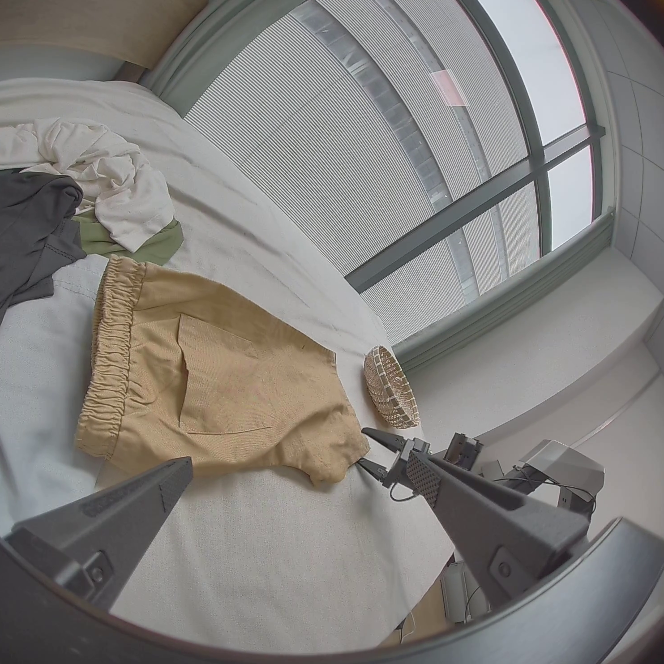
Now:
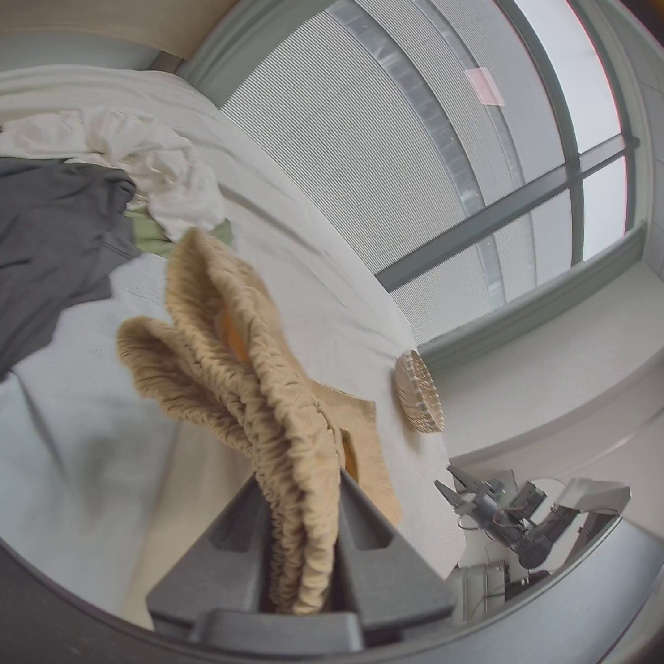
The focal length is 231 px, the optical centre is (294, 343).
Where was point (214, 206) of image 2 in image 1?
[161, 208]
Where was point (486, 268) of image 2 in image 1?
[457, 266]
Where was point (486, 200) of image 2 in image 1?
[454, 198]
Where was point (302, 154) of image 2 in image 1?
[267, 159]
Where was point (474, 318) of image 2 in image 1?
[447, 314]
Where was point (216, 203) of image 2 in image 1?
[164, 205]
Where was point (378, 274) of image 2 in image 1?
[348, 276]
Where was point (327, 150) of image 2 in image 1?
[292, 155]
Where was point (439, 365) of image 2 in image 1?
[414, 364]
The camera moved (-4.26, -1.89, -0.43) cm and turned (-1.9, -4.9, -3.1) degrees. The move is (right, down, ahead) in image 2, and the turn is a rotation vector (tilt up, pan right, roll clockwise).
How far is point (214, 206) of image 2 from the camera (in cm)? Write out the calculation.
In image 1: (161, 208)
Lens distortion: too large to triangulate
Depth by eye ≈ 29.0 cm
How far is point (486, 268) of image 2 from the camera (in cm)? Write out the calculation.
In image 1: (457, 266)
Lens distortion: too large to triangulate
Depth by eye ≈ 121.6 cm
